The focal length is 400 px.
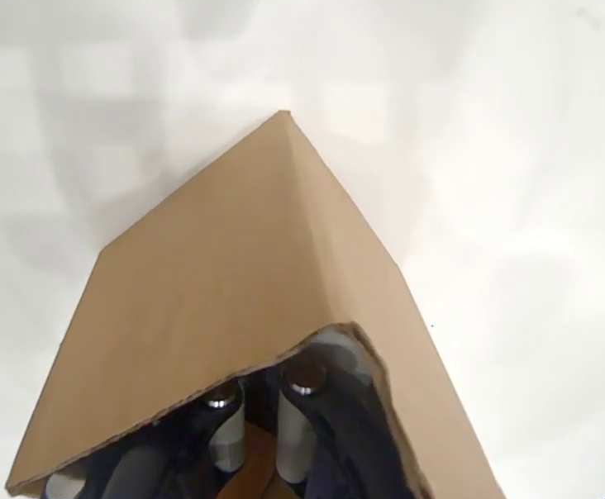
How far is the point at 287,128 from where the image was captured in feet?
0.36

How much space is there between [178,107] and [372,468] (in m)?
0.10

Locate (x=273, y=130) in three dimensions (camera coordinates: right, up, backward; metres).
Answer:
(-0.010, 0.032, -0.112)

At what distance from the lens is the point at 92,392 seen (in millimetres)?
78

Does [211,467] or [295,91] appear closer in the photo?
[211,467]

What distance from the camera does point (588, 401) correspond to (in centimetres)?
25.2

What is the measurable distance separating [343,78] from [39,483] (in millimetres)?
122

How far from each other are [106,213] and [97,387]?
0.228ft

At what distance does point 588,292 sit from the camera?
7.19 inches

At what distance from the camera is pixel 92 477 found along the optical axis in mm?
68

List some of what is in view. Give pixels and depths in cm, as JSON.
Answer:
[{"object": "carton", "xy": [226, 281], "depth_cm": 8.0}, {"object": "table", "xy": [507, 106], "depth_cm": 12.4}]

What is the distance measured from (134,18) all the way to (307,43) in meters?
0.04

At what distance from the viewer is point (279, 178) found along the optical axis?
0.307 ft

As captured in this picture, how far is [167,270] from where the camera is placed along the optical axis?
94 mm

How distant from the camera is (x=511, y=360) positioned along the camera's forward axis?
210mm

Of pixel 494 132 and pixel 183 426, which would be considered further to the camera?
pixel 494 132

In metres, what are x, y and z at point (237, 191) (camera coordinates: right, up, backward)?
(-0.018, 0.015, -0.102)

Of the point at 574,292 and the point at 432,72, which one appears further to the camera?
the point at 574,292
